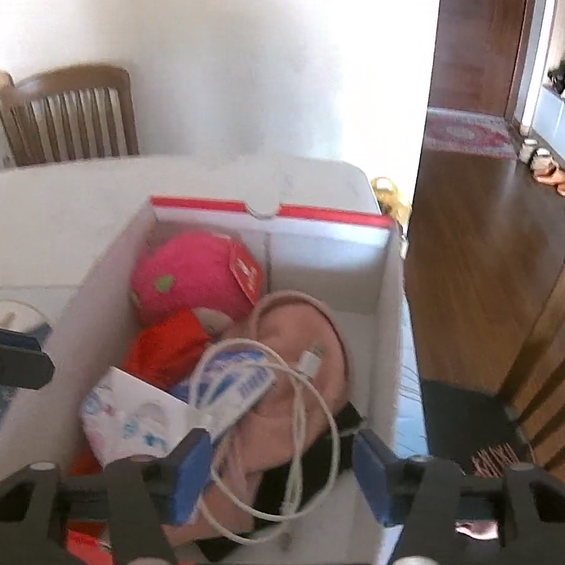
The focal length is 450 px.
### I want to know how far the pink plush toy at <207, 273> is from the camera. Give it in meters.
0.332 meters

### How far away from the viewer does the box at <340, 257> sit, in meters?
0.373 meters

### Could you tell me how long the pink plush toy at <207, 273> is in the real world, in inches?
4.2 inches

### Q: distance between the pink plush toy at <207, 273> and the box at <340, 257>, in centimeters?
11.3 centimeters

